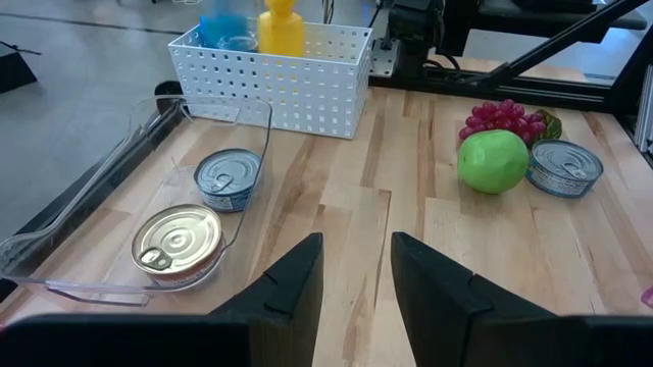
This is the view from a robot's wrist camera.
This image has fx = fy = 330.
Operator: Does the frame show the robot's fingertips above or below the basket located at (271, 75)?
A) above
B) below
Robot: B
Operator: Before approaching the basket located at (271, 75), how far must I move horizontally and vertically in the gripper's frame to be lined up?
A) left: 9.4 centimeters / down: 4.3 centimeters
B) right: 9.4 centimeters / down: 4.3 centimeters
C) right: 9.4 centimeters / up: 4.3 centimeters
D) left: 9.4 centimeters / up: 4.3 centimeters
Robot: D
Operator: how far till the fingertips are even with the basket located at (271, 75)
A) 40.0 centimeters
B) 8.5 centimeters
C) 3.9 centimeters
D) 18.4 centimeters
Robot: A
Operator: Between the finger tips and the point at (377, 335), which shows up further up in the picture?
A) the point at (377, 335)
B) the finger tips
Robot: B
